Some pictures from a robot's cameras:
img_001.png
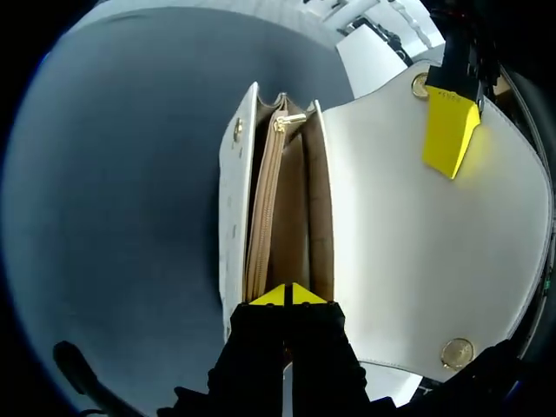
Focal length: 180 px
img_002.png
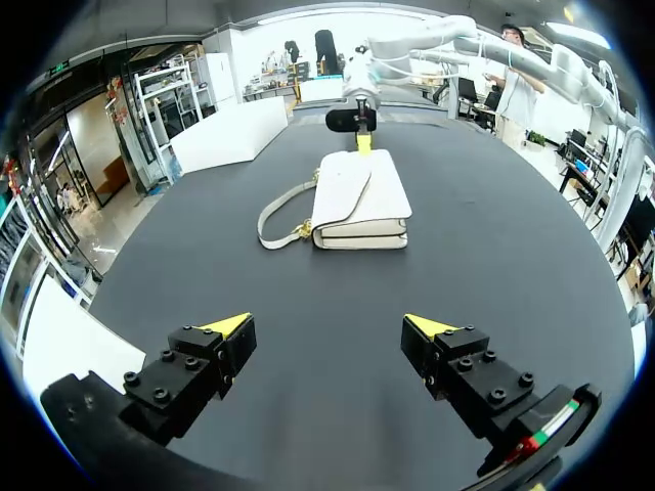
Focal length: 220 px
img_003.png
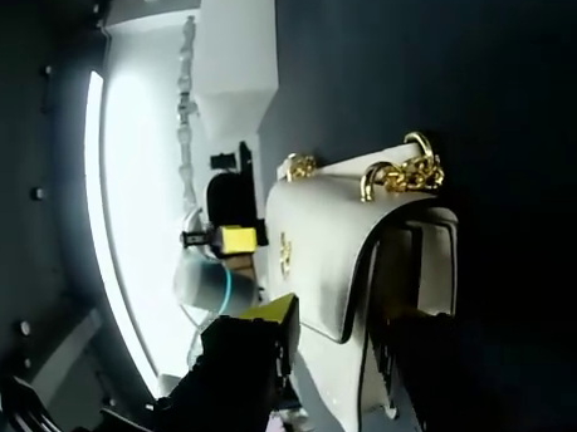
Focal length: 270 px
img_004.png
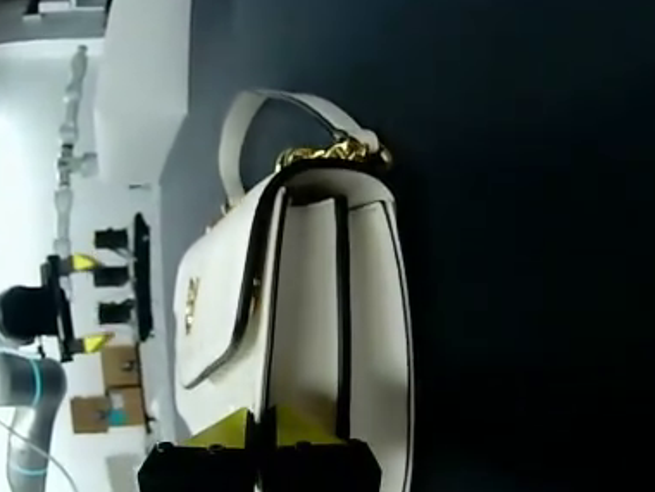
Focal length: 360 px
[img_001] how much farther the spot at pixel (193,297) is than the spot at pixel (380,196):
2.9 inches
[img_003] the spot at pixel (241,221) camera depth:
14.2 inches
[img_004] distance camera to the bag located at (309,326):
4.8 inches
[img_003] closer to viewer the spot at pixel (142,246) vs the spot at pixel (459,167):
the spot at pixel (459,167)
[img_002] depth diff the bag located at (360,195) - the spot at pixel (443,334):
9.4 inches
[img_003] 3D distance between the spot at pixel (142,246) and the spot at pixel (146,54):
89.7 inches
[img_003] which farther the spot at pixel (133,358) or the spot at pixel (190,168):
the spot at pixel (133,358)
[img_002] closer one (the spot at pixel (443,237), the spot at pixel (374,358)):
the spot at pixel (374,358)
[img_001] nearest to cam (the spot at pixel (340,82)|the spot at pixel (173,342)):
the spot at pixel (173,342)
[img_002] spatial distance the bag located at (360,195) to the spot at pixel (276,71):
216.2 inches
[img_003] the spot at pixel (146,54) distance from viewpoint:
97.9 inches
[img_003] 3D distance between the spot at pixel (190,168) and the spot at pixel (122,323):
86.7 inches
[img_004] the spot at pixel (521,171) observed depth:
3.8 inches
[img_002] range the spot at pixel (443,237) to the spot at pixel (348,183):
7.0 inches
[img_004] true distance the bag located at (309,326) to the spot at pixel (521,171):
3.4 inches
